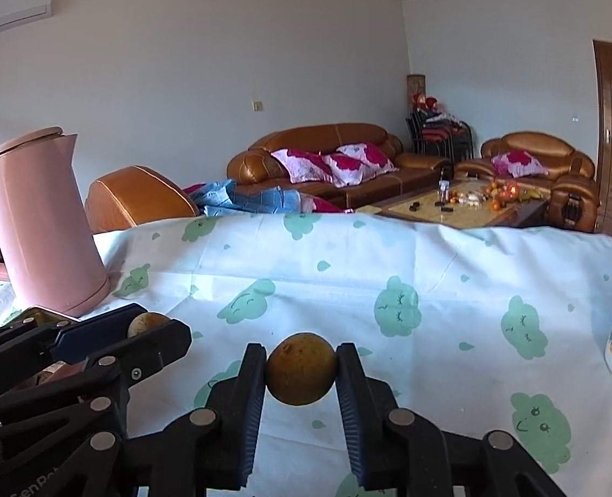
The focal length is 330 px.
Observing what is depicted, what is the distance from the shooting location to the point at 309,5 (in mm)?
2832

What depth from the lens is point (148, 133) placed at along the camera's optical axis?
7.308 ft

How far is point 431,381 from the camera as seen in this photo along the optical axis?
0.21 m

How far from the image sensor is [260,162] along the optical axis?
2533 millimetres

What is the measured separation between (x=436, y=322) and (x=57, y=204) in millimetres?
418

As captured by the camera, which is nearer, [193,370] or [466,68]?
[193,370]

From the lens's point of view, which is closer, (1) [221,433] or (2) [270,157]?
(1) [221,433]

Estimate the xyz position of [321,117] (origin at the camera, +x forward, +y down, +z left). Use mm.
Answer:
(3245, -1353, -160)

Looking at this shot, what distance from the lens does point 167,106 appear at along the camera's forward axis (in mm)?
2266

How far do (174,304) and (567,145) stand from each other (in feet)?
12.57

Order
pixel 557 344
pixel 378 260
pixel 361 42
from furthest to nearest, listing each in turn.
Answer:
1. pixel 361 42
2. pixel 378 260
3. pixel 557 344

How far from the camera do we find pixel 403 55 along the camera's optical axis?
12.717ft

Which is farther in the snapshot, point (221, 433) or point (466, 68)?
point (466, 68)

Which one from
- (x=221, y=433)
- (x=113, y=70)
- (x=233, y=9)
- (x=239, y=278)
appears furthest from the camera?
(x=233, y=9)

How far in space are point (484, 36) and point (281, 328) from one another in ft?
14.70

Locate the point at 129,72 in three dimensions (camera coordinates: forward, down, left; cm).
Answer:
(199.8, -134.6, 130.7)

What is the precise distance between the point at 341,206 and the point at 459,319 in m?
2.06

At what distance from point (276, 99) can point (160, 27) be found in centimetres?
127.0

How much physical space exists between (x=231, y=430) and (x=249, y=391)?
0.052 ft

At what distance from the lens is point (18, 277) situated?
0.29 metres

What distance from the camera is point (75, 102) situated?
1.78m

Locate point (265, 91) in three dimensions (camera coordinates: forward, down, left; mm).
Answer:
(2793, -1443, 357)

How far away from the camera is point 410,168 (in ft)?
10.10
